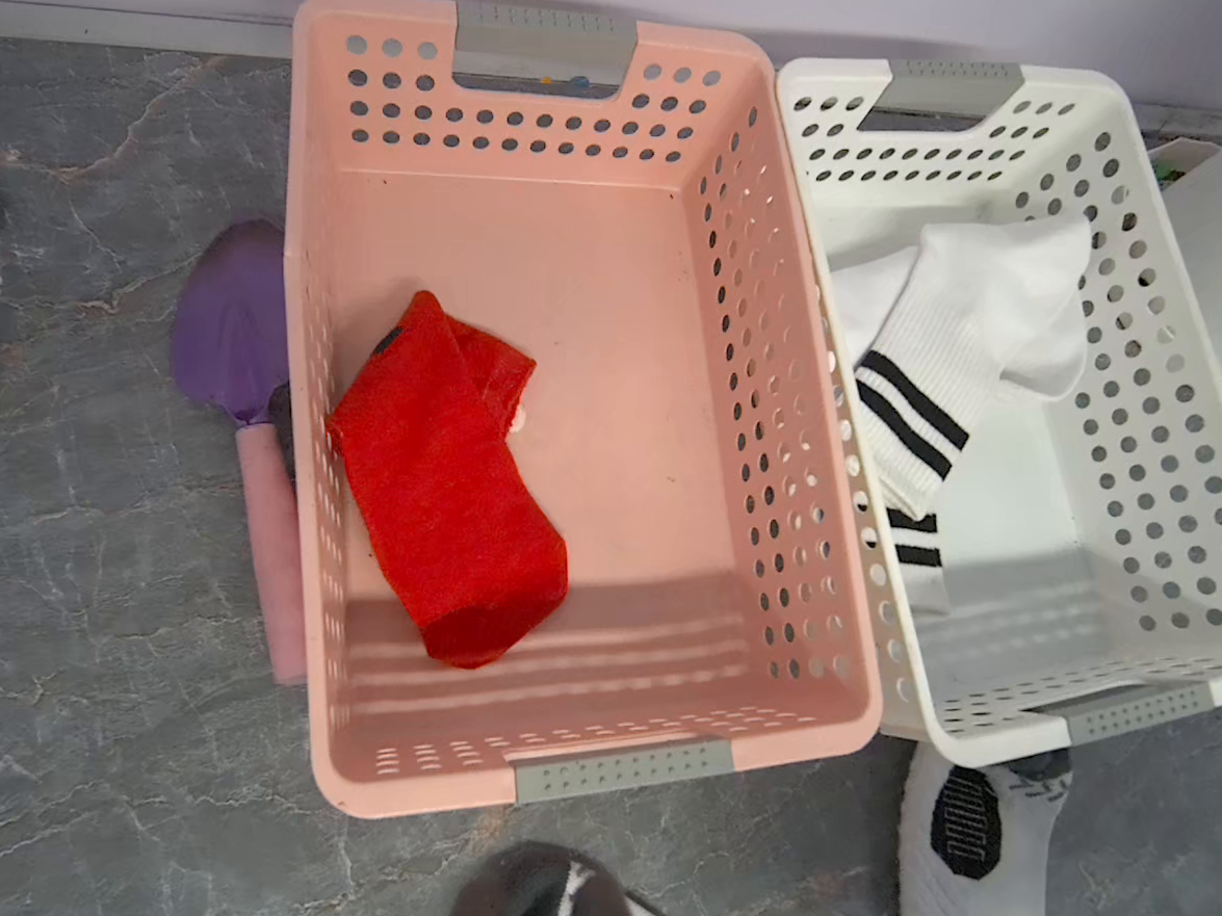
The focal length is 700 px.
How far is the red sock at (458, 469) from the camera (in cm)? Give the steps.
Actual size ~ 14.4 cm
Opposite edges: (402, 318), (520, 636)
Size in the image = sqrt((520 - 402)**2 + (636 - 318)**2) = 339 px
Depth = focal length * actual size / size in the image = 700 * 14.4 / 339 = 29.7 cm
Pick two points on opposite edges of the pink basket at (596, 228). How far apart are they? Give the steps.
Actual size ~ 29.7 cm
Opposite edges: (558, 15), (599, 789)
Size in the image = sqrt((599 - 558)**2 + (789 - 15)**2) = 775 px
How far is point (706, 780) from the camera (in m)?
0.334
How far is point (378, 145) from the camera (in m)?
0.344
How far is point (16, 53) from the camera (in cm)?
33.7
